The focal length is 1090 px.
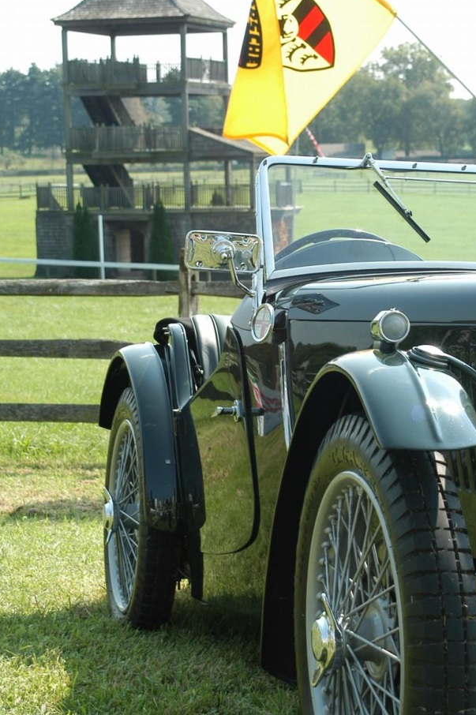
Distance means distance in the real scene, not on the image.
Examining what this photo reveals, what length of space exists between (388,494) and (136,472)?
210cm

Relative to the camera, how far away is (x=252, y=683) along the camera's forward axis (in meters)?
3.63

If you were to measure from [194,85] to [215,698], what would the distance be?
45684 mm

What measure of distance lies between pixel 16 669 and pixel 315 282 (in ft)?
5.63

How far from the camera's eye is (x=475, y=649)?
221cm

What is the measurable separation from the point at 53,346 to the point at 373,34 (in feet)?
12.3

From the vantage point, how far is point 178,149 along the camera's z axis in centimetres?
4801

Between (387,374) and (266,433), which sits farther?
(266,433)

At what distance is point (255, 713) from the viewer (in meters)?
3.37

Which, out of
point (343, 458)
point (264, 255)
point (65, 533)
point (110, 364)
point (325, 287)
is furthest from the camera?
point (65, 533)

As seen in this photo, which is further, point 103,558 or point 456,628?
point 103,558

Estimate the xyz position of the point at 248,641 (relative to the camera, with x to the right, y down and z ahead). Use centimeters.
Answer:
(4, 107, 410)

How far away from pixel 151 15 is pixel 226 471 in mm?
46403

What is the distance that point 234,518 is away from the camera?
360 centimetres

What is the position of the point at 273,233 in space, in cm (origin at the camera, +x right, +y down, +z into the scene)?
(13, -44, 391)

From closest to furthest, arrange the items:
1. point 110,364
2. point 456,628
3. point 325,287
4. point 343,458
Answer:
point 456,628, point 343,458, point 325,287, point 110,364

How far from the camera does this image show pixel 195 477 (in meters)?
4.06

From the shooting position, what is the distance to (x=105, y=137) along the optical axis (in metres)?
48.2

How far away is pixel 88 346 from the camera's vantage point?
29.4 ft

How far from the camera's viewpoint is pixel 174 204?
4911cm

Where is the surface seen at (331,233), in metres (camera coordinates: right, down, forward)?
(0.35, -0.46, 4.09)

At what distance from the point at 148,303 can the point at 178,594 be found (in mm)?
32537
